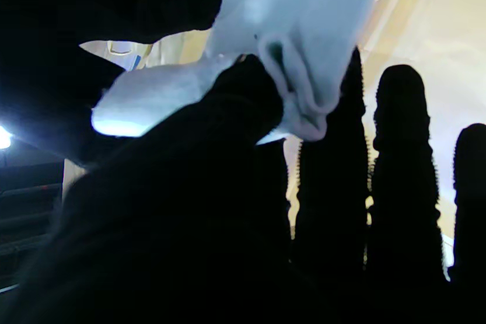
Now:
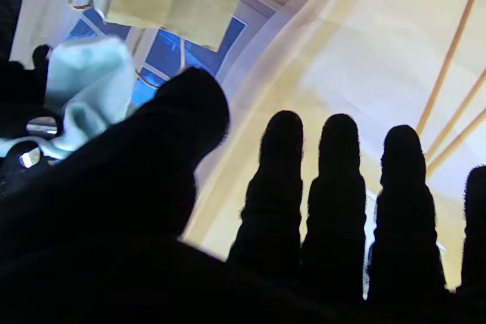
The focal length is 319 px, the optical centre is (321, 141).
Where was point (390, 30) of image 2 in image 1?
[446, 55]
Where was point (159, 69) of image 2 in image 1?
hidden
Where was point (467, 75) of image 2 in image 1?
out of view
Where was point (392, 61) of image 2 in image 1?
[452, 87]
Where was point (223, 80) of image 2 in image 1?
hidden
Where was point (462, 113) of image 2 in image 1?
out of view
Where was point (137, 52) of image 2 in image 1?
hidden
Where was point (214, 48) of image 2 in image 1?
hidden
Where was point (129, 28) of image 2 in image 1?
hidden
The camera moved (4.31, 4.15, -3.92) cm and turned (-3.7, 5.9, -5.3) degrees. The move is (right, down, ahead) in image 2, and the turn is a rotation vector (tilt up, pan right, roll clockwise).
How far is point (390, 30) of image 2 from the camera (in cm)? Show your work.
Same point in image 1: (446, 55)
Lens distortion: small
With the camera's turn undone = (446, 55) rotated by (3.7, -5.9, 5.3) degrees = (419, 46)
Parallax in x = 419 - 390 = 29 px
Pixels from centre = 419 - 321 = 98 px
Depth = (focal length * move right - pixels from centre * move ahead) / parallax = (319 * 4.31 - 98 * (-3.92)) / 29 = (1374.89 - (-384.16)) / 29 = 1759.05 / 29 = 60.7 cm
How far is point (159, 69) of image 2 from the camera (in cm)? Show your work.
Same point in image 1: hidden, so can't triangulate
Estimated depth ≈ 70.7 cm
